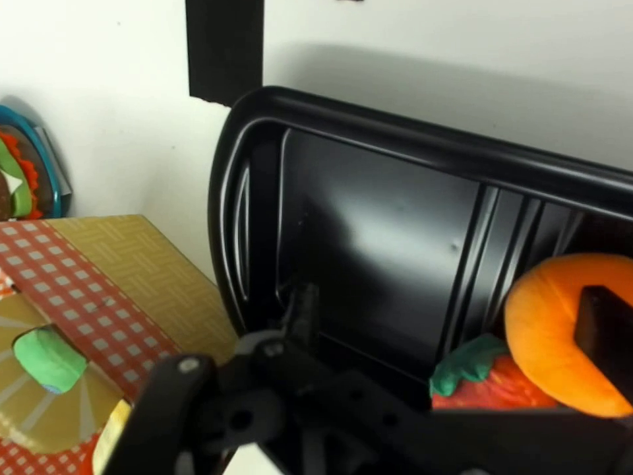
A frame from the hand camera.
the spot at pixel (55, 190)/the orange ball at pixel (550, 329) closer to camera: The orange ball at pixel (550, 329)
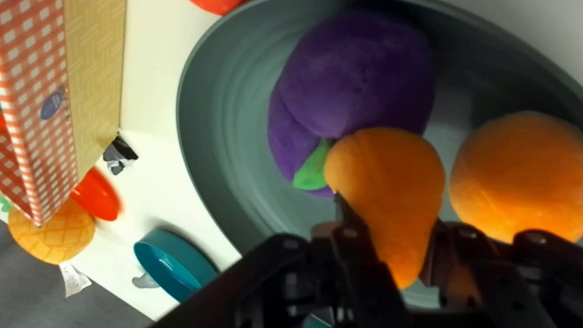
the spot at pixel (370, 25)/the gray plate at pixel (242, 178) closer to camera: The spot at pixel (370, 25)
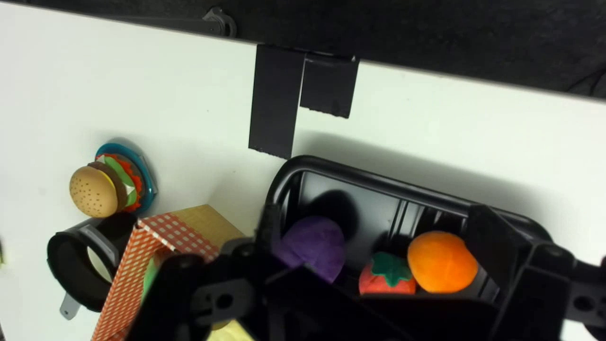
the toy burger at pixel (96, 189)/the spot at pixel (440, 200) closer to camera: The spot at pixel (440, 200)
